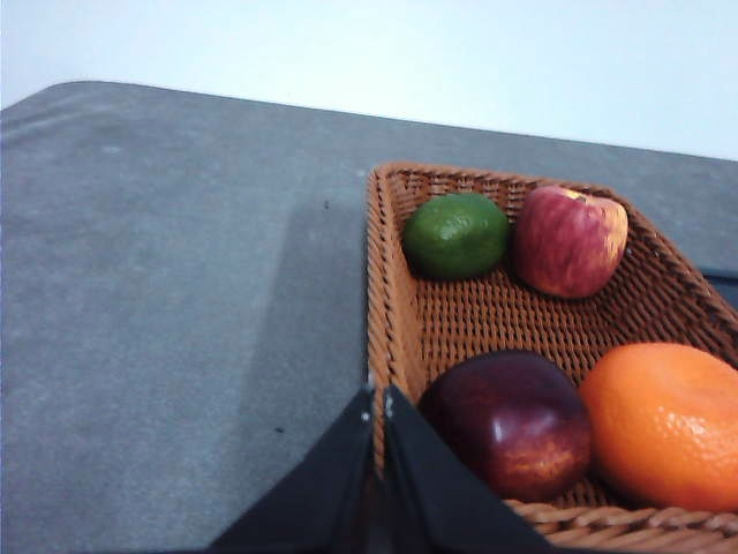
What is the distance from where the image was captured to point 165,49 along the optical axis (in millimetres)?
686

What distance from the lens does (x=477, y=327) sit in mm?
327

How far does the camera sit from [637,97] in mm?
726

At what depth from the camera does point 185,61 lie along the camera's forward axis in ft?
2.282

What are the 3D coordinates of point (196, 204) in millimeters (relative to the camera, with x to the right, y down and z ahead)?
(-158, -60, 443)

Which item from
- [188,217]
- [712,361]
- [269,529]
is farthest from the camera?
[188,217]

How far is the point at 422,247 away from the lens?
0.338 metres

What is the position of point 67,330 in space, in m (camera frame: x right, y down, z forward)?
(-0.177, 0.031, 0.296)

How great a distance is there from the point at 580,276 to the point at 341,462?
280mm

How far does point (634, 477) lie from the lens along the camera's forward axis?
20.9 centimetres

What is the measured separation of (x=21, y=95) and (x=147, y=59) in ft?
0.610

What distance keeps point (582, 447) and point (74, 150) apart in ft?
1.683

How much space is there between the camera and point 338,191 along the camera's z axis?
0.504m

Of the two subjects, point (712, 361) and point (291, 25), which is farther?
point (291, 25)

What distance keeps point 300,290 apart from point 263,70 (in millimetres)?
460

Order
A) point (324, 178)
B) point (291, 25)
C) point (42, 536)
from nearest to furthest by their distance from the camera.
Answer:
point (42, 536) → point (324, 178) → point (291, 25)

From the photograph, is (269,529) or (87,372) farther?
(87,372)

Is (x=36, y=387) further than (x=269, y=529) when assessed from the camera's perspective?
Yes

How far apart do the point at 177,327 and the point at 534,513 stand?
0.228 meters

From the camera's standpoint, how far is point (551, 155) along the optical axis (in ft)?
2.241

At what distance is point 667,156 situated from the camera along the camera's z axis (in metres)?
0.749

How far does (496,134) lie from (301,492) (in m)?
0.710

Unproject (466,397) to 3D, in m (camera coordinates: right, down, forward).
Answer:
(0.032, 0.047, 0.201)
